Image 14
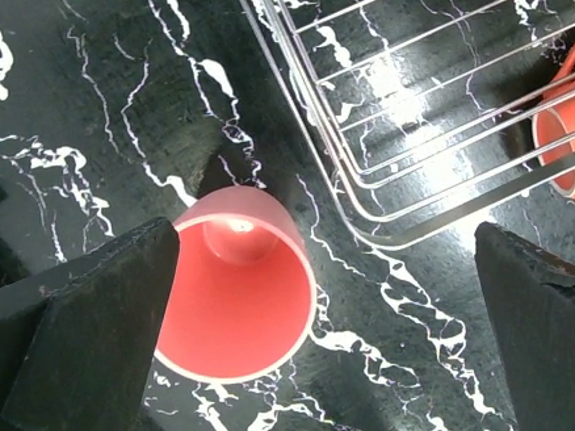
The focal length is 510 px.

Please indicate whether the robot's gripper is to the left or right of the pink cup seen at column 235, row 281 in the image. right
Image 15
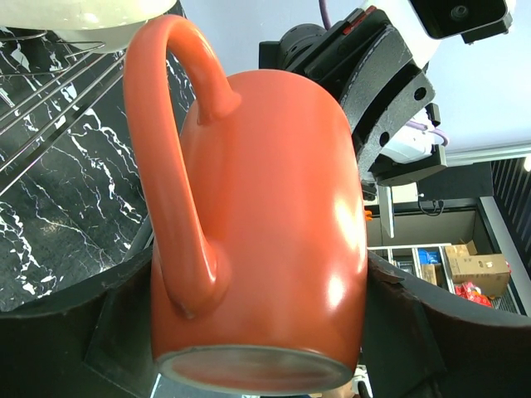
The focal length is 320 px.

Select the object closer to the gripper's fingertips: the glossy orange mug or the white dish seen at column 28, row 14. the glossy orange mug
